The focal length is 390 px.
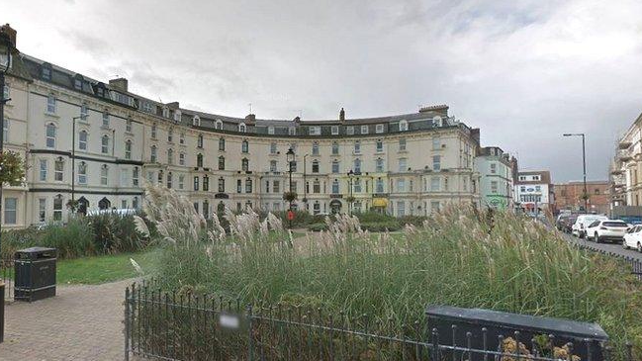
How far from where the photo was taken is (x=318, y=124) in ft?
214

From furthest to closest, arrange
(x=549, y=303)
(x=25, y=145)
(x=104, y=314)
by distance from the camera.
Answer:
(x=25, y=145) → (x=104, y=314) → (x=549, y=303)

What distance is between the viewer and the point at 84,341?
235 inches

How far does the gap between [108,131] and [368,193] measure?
122ft

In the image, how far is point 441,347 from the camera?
3105 millimetres

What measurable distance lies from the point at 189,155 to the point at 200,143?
286cm

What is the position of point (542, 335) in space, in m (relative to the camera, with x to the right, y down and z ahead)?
(1.66, 1.18, 3.04)

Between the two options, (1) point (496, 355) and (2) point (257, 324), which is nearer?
(1) point (496, 355)

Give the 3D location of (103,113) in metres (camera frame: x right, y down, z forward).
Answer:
(-22.08, -6.78, 38.30)

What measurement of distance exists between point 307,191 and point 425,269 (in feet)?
191

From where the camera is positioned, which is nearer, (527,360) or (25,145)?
(527,360)

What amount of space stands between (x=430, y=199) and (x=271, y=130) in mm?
26994

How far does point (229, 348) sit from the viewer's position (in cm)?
419

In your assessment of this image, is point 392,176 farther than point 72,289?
Yes

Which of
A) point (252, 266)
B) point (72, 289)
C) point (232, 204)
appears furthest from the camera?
point (232, 204)

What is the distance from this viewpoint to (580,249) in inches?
210

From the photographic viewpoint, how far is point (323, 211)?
2450 inches

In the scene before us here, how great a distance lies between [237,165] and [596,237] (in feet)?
150

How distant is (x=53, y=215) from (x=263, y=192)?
34.4 metres

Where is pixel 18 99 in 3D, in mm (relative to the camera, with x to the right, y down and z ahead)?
(-24167, -6455, 29774)

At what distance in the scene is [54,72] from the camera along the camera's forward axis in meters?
34.0

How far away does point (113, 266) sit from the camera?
12.9 meters

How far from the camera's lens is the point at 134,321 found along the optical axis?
4.61 meters
